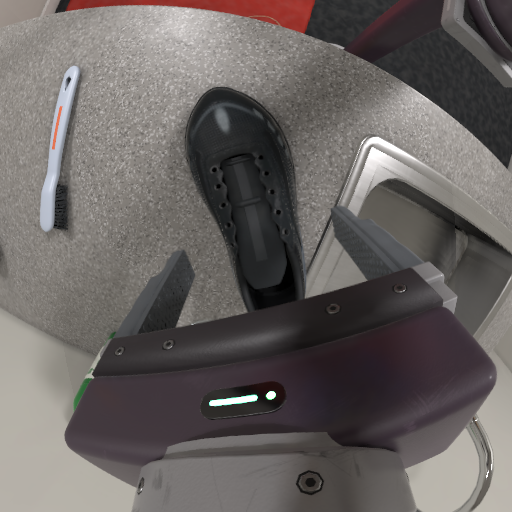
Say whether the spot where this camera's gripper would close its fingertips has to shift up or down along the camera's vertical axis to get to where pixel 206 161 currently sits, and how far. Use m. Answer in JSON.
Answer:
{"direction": "up", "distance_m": 0.083}

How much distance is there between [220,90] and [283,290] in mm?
255

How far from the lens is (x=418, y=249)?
52.9cm

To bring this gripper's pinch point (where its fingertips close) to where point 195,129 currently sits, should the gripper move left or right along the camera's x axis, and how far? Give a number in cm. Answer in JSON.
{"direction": "left", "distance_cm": 6.3}

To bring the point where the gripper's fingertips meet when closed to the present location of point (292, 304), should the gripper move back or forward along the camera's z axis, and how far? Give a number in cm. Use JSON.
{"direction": "back", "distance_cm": 11.1}

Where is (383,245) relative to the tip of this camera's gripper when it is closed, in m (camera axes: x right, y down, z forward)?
(0.056, 0.005, -0.078)

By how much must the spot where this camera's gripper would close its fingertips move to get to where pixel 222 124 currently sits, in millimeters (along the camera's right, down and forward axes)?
(-35, -117, 36)

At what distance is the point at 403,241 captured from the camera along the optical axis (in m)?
0.52

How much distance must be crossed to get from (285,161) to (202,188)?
0.286ft

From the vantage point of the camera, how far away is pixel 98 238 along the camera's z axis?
1.072 ft

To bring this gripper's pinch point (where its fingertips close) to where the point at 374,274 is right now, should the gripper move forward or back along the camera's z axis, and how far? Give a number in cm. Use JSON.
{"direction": "back", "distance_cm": 7.2}

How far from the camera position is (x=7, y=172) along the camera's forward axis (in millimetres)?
269

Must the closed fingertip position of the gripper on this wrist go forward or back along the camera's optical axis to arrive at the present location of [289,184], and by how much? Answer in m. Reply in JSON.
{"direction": "forward", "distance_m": 0.058}

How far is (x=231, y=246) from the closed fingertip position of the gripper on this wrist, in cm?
6.3

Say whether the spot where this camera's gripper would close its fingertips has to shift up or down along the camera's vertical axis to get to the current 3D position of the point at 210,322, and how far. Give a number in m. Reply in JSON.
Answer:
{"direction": "down", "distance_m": 0.031}

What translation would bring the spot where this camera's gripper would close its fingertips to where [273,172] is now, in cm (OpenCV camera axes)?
(1.4, -6.9, 4.6)

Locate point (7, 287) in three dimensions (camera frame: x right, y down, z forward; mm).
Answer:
(-547, 69, 367)

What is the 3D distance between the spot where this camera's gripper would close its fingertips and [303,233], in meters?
0.16

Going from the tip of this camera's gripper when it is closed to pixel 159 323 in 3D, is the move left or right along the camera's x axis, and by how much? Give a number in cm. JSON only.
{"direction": "left", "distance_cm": 5.3}

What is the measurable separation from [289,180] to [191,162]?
0.10 meters
